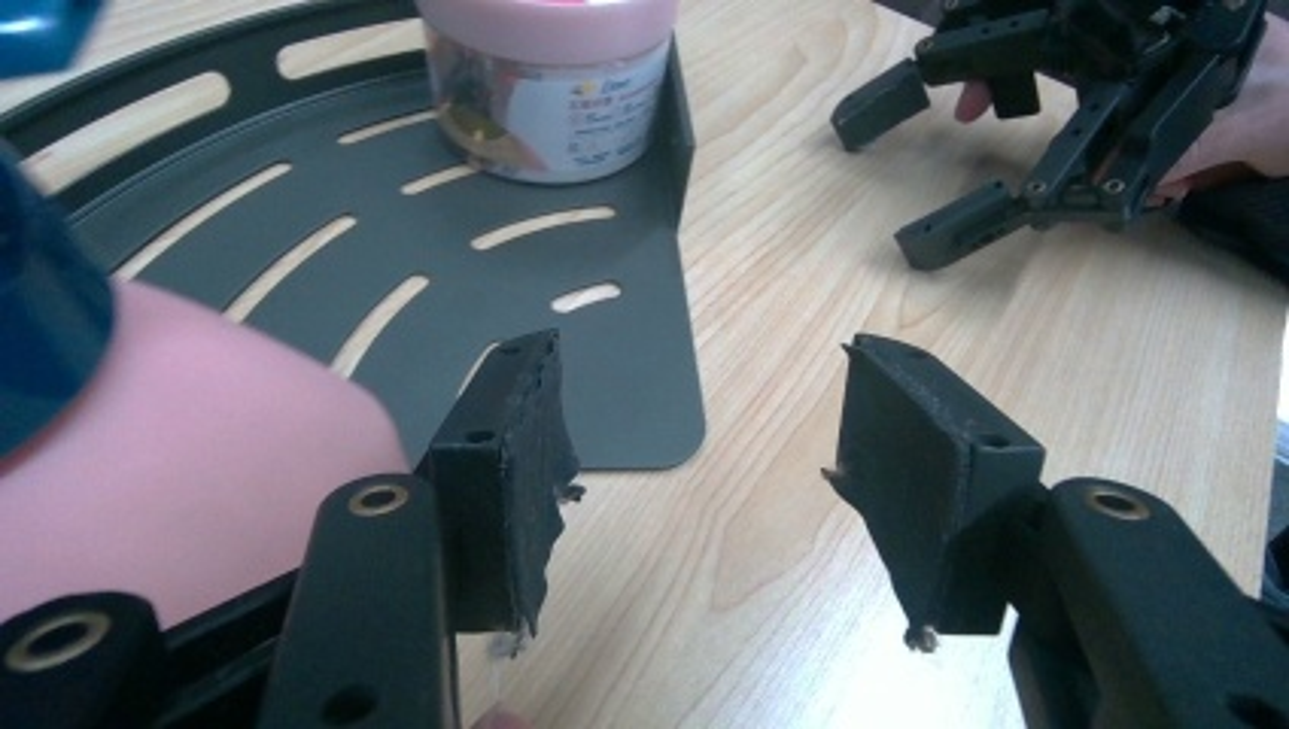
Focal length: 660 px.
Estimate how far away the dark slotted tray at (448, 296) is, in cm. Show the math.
Physical span ≈ 20.6 cm
Edge pixels: (65, 204), (675, 246)
Span in pixels = √((675 - 65)² + (246 - 204)²) = 611 px
Depth = focal length · physical span / span in pixels = 660 · 20.6 / 611 = 22.3 cm
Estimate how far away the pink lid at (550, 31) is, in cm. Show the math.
Physical span ≈ 7.9 cm
Edge pixels: (439, 31), (670, 31)
Span in pixels = 670 - 439 = 231 px
Depth = focal length · physical span / span in pixels = 660 · 7.9 / 231 = 22.6 cm
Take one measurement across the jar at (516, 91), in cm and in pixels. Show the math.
Physical span ≈ 8.4 cm
Edge pixels: (433, 91), (658, 91)
Span in pixels = 658 - 433 = 225 px
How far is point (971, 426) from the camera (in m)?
0.08
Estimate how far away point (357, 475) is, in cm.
9.9
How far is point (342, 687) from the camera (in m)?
0.05
